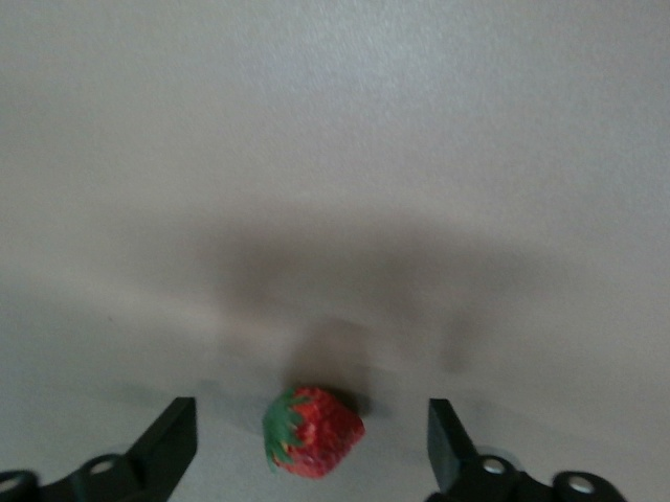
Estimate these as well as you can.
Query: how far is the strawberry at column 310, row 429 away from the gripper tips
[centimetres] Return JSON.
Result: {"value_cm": 2.4}
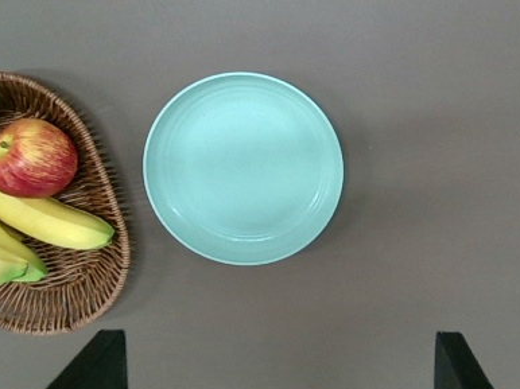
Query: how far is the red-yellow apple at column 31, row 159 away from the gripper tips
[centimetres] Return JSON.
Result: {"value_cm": 38.4}
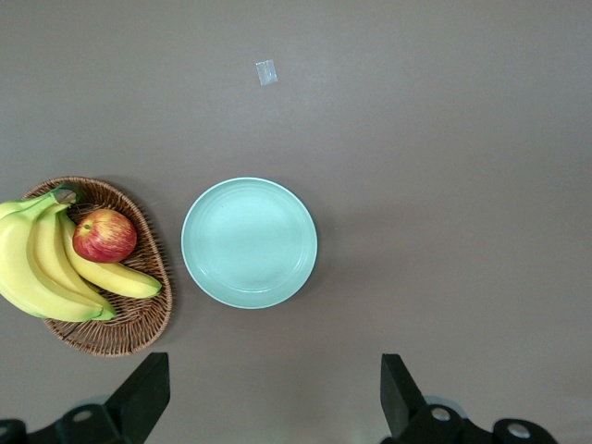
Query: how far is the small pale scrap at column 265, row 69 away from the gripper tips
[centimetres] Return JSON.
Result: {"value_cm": 43.4}
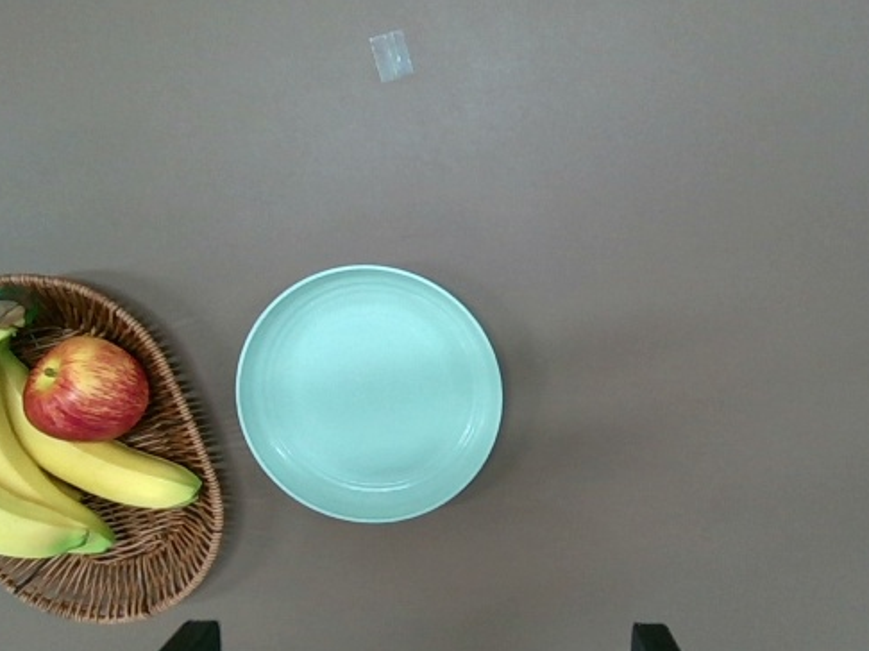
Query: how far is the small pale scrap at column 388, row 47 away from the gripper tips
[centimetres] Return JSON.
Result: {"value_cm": 43.5}
